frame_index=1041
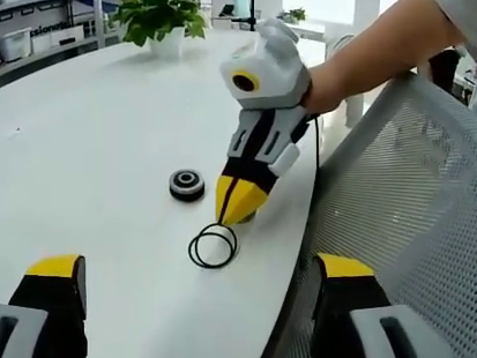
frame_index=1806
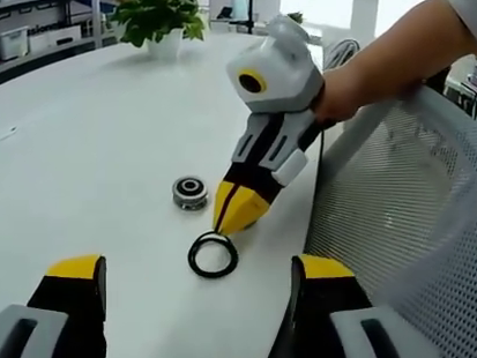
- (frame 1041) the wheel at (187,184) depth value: 28.6 centimeters.
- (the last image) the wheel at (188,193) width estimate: 4.0 centimeters.
